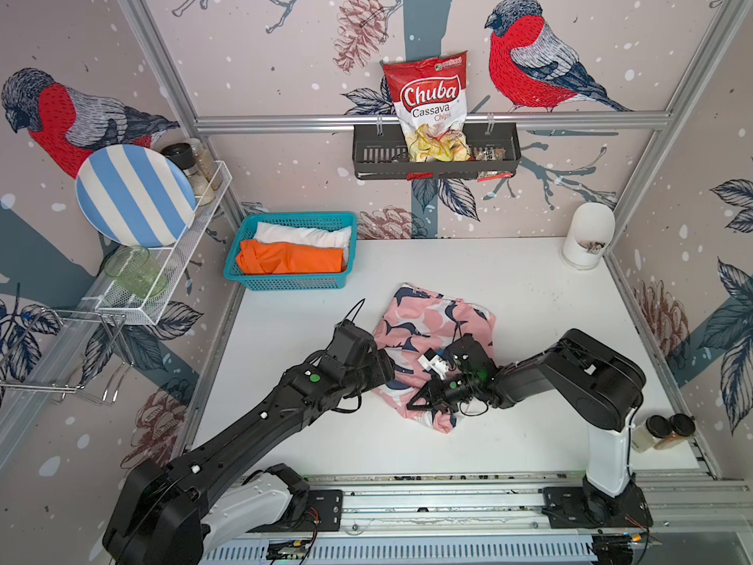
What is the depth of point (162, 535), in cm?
39.0
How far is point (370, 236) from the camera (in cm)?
126.8
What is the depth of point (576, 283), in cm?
113.4
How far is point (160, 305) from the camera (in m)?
0.691
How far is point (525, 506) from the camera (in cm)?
76.5
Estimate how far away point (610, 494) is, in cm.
62.9
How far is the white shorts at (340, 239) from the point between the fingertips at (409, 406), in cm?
53.2
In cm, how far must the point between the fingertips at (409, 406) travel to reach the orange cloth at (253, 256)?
61.0
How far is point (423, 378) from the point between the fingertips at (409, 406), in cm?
7.6
